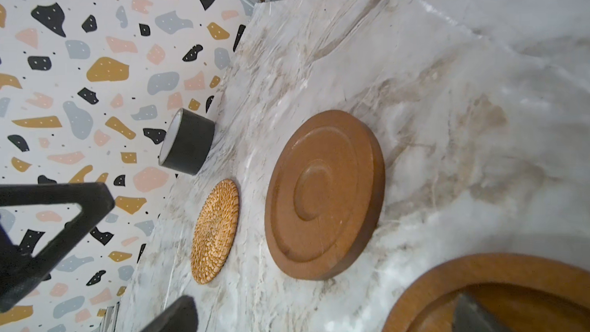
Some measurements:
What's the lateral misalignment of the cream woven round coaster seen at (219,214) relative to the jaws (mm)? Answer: Left by 114mm
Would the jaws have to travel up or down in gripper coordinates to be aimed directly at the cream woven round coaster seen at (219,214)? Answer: Down
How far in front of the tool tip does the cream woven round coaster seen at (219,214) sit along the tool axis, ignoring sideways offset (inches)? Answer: 6.9in
